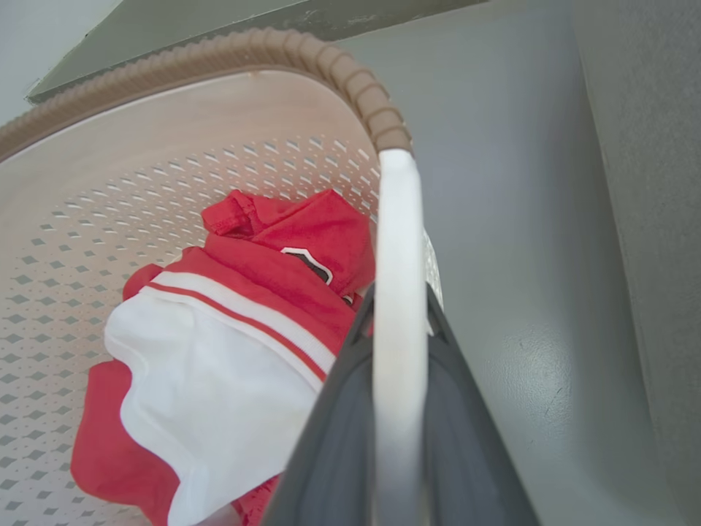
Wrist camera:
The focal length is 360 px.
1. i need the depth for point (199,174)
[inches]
Depth: 9.3 inches.
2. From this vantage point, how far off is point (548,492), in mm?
Around 310 millimeters.
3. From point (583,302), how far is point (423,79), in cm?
I'd say 35.1 centimeters.
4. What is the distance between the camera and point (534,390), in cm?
Roughly 33.7 centimeters from the viewpoint.
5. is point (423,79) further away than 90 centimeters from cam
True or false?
False
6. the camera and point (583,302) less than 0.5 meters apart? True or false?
True
